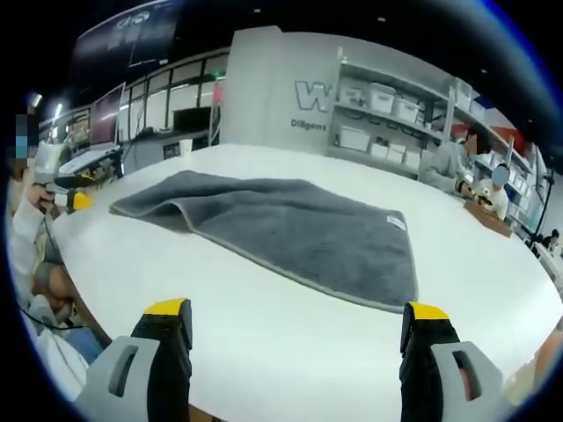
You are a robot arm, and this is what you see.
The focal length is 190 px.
In this image, which is closer: the point at x=441, y=296 or the white label at pixel x=396, y=222?
Answer: point at x=441, y=296
Along the viewing direction, how far away is the point at x=275, y=141, in centimetres?
Answer: 267.6
From the camera, how far is the point at x=320, y=312, in centimetres?
Answer: 19.4
How much distance separates the camera from the towel at pixel x=290, y=224, in centimetres?
Answer: 34.1
Let me check the distance from the towel at pixel x=290, y=224 to the point at x=441, y=296. Report lengths in centimetres.
Answer: 30.3
Is the distance from the camera to the point at x=209, y=128 smaller than the distance from the camera to the point at x=326, y=219?
Answer: No
Could you estimate how far the point at x=216, y=266 is from the camera, in centimetres?
Answer: 23.4
How far into the scene is the point at x=425, y=240, counting from the camera, in centimetres?
Answer: 36.5
